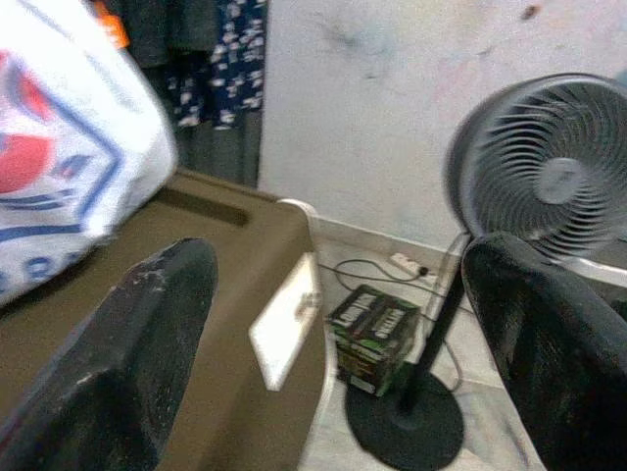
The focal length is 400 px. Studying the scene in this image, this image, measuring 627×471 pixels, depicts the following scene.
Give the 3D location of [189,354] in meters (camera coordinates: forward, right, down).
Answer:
(0.086, -0.027, 0.025)

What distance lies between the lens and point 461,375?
3.484 ft

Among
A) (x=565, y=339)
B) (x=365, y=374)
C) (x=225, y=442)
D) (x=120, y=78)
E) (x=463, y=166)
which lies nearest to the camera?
(x=565, y=339)

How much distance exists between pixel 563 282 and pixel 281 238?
22.8 cm

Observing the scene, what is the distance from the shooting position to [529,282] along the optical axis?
0.075 meters

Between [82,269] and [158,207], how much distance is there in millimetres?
86

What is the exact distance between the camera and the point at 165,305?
69mm

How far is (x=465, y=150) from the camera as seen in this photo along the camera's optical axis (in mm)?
515

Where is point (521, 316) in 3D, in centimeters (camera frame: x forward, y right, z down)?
(7.6, 3.9, 1.5)

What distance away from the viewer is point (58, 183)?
0.197 m

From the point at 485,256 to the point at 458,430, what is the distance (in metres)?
0.970

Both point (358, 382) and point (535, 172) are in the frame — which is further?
point (358, 382)

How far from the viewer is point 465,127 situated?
0.546 metres

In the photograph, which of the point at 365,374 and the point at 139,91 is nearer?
the point at 139,91

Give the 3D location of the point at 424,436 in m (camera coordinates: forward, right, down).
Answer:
(0.891, 0.243, 0.445)

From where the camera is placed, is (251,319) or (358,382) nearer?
(251,319)

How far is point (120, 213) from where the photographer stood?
0.265 meters

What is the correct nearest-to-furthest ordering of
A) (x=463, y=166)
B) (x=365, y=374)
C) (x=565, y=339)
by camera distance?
(x=565, y=339) < (x=463, y=166) < (x=365, y=374)

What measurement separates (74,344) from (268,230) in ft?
0.768

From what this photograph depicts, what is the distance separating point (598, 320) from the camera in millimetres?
62

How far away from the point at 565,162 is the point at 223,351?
0.501 m

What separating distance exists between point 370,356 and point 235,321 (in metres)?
0.735

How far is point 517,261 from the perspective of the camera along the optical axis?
82mm
